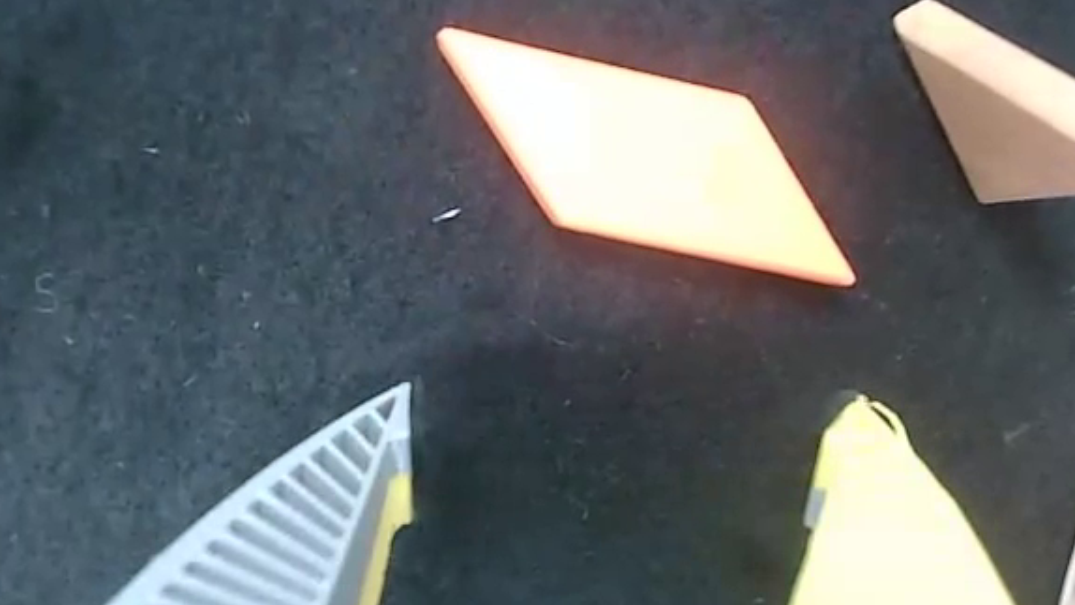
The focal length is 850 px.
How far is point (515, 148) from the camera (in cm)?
13.2
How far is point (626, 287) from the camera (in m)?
0.139
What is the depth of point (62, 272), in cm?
13.4
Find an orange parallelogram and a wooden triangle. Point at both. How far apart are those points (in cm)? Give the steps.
Orange parallelogram: at (643, 158), depth ~ 13.4 cm
Wooden triangle: at (1010, 126), depth ~ 12.6 cm
Offset across the image ~ 5.2 cm
Depth offset = 13.4 - 12.6 = 0.8 cm
Straight-line distance = sqrt(offset across the image**2 + depth offset**2) = sqrt(5.2**2 + 0.8**2) = 5.3 cm
